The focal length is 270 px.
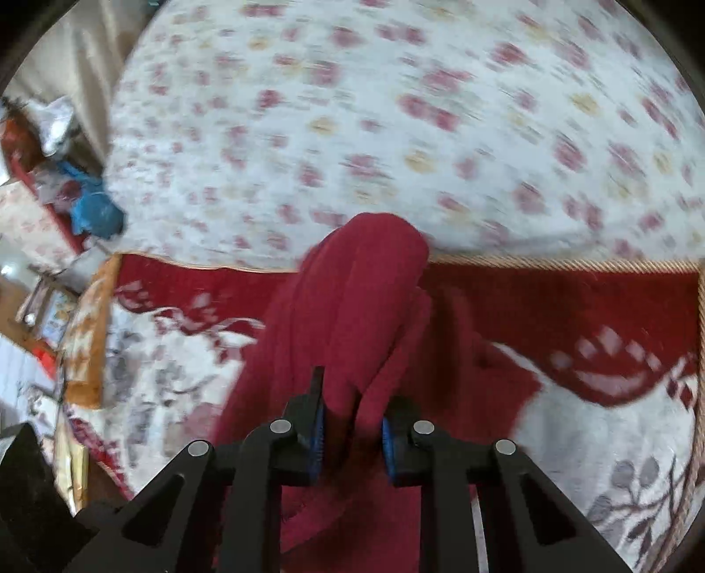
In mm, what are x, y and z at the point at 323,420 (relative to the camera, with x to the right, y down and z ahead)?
(-10, 45, 83)

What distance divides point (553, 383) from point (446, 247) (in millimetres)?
161

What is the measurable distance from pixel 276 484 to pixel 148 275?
0.610 meters

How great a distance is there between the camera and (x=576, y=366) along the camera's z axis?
5.90 inches

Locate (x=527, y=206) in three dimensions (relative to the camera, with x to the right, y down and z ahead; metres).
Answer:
(0.152, -0.072, 0.194)

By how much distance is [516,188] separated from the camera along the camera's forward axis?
192mm

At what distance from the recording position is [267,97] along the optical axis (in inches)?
9.64

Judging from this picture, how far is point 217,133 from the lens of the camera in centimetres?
30.8

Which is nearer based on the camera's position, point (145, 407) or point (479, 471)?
point (479, 471)

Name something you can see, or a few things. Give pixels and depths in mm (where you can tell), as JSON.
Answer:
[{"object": "patterned blanket", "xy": [617, 309]}, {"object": "white floral sheet", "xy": [397, 110], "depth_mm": 209}]

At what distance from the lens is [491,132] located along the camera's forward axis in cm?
18.1

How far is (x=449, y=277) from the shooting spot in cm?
25.1

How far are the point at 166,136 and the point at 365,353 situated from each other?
534 millimetres

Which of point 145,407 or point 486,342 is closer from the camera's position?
point 486,342

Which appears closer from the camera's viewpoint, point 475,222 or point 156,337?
point 475,222

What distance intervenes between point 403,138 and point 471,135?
2.44 inches

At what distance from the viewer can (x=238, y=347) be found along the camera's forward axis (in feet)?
0.990

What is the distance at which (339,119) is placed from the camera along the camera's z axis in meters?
0.233
